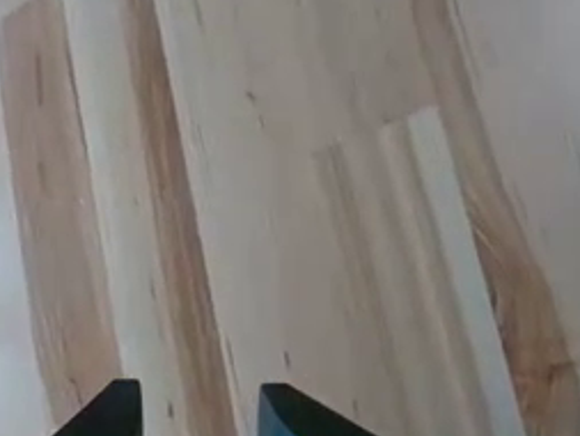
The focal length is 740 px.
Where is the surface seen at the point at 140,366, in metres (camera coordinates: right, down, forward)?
(-0.058, 0.057, 0.282)

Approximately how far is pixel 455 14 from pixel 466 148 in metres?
0.043

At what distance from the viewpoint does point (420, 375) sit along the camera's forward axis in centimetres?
24.0

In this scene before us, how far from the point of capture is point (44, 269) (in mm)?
310

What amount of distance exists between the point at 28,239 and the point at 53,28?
0.316ft

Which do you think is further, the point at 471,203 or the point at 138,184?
the point at 138,184

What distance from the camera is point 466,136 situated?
9.79 inches

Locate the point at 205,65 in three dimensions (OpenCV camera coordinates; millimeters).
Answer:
(-34, -59, 294)

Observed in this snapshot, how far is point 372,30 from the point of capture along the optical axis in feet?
0.877

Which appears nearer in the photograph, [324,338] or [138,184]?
[324,338]

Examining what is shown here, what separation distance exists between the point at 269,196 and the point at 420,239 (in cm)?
5.6

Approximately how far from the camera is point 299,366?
0.839ft

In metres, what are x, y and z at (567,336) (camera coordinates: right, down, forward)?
(0.076, 0.034, 0.226)

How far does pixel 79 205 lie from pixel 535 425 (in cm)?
19.0

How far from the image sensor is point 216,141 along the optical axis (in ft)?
0.935

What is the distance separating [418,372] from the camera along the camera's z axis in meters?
0.240

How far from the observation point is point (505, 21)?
0.822 feet

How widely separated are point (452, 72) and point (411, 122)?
0.75 inches

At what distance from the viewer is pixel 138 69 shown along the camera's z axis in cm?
30.7

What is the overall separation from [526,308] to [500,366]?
0.059 ft

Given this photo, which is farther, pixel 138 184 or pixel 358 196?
pixel 138 184
